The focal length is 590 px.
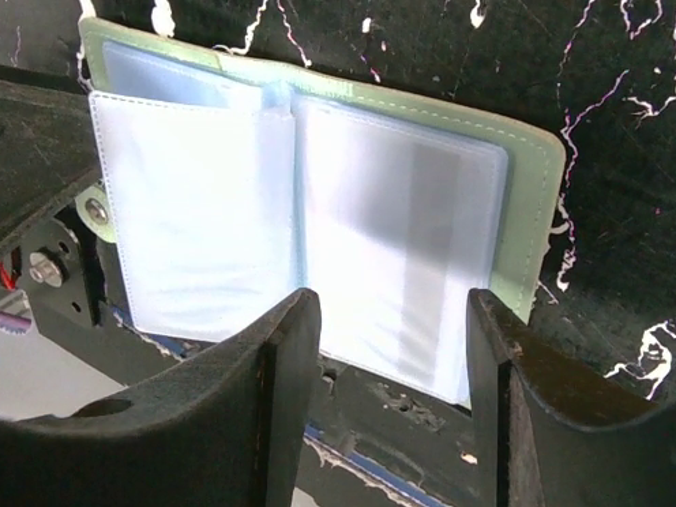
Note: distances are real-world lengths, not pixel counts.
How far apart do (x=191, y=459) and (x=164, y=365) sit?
0.814 feet

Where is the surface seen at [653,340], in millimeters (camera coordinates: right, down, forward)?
(86, 24, 151)

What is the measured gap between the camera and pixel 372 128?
0.515 ft

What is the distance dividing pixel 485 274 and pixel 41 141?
0.12m

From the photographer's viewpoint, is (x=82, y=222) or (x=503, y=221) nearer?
(x=503, y=221)

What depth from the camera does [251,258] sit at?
19.2 cm

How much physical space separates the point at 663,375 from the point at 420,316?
0.07m

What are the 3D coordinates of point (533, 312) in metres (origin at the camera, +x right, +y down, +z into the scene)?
(0.057, 0.017, 0.168)

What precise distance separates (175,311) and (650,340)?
14.8cm

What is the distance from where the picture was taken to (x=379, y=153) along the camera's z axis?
15.9cm

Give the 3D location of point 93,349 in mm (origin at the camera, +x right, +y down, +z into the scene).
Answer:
(-130, 52, 341)

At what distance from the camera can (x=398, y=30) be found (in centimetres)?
14.4

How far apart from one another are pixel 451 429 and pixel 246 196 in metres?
0.12

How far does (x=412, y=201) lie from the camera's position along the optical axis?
161 mm

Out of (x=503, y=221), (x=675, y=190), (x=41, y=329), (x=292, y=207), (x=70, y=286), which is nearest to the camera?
(x=675, y=190)

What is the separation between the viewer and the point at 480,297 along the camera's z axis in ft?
0.43

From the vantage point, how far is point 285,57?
167 mm

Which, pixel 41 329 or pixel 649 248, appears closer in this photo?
pixel 649 248

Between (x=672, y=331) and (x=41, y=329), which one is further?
(x=41, y=329)

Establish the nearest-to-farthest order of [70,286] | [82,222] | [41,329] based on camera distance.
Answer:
[82,222], [70,286], [41,329]

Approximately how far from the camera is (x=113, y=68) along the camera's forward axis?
0.662 feet

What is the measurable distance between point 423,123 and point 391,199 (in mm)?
25

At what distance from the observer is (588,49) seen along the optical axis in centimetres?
12.1
